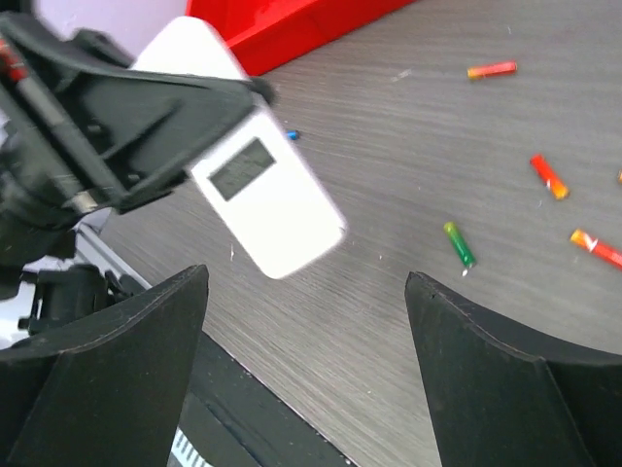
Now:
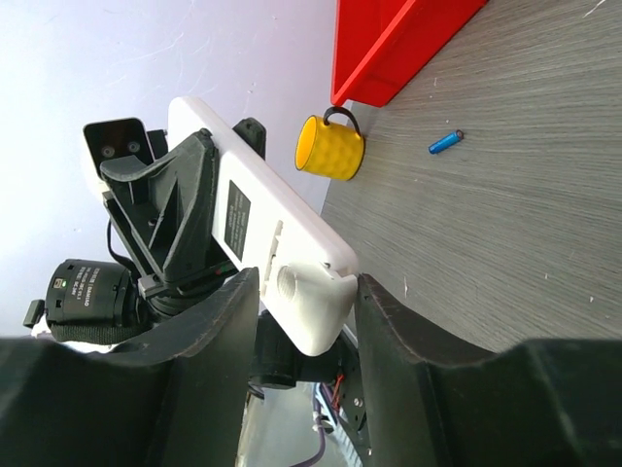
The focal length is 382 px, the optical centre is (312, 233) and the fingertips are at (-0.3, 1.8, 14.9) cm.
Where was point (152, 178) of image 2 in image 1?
[94, 80]
